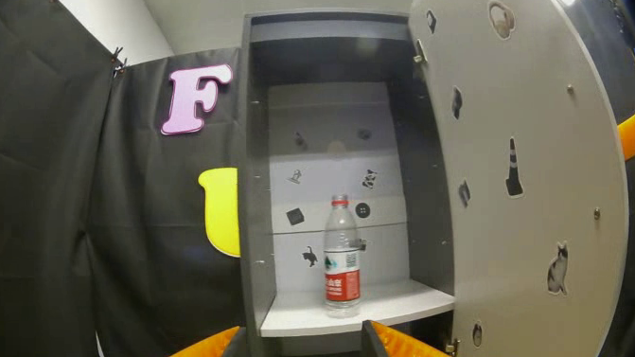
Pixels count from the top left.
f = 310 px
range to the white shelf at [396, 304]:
51.0 centimeters
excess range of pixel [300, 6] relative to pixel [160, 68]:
117.5 centimeters
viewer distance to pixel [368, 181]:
79.1 centimeters
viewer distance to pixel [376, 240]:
75.7 centimeters
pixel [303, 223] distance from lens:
76.2 centimeters
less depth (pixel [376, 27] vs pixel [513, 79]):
pixel [513, 79]
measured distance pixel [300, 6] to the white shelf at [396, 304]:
275.8 centimeters
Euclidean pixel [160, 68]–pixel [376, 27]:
105.3 centimeters
